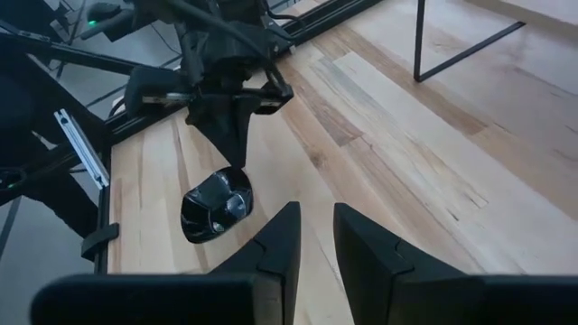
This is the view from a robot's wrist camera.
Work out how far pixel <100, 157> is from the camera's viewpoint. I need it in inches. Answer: The depth is 21.9 inches.
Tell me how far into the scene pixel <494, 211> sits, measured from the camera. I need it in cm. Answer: It's roughly 29.6 centimeters from the lens.
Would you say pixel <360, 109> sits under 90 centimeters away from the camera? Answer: yes
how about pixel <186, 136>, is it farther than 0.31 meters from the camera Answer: yes
